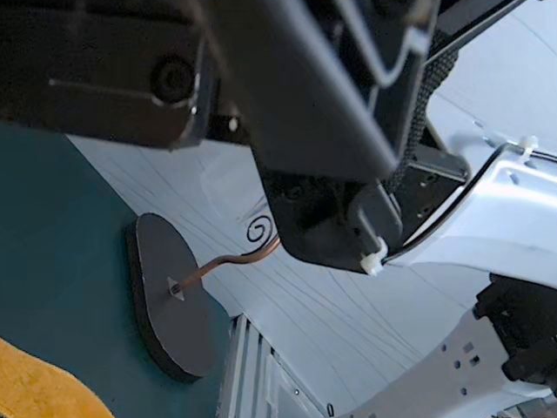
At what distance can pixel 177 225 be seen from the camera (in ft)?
2.58

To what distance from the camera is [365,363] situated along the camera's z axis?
2.897 feet

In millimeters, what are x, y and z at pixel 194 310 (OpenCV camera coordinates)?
(-105, 117, 697)

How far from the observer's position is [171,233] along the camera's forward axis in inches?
29.43

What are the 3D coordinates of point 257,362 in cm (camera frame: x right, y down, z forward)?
(-3.3, 20.0, 79.7)

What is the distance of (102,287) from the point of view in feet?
1.95

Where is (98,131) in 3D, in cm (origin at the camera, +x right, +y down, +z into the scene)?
(-3.5, -1.4, 11.1)

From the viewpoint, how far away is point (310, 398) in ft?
2.91

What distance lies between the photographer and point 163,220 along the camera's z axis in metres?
0.75

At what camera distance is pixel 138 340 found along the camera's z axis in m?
0.60

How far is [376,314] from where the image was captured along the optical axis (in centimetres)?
84.9

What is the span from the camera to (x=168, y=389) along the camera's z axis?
1.965 feet
